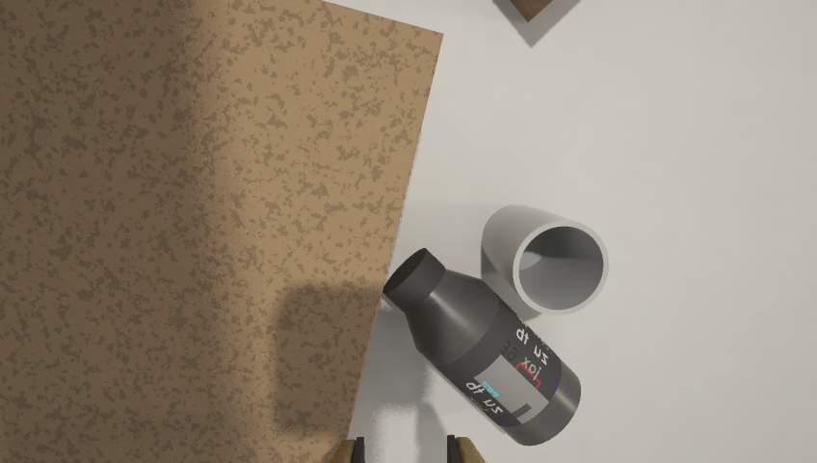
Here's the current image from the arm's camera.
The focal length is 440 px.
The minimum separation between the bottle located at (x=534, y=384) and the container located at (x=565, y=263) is 0.8 cm.
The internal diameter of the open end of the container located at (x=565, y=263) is 3.5 cm.
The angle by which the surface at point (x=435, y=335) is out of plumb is 55 deg.
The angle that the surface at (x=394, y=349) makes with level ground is 0 deg.
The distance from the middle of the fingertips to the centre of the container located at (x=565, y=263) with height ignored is 8.0 cm.
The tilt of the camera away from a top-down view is 11 deg.
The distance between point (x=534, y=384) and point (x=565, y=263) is 5.8 cm.
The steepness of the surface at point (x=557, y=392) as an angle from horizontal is 32 deg.
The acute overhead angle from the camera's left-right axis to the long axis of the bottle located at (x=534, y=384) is 46 deg.
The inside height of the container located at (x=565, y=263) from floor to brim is 5.8 cm.
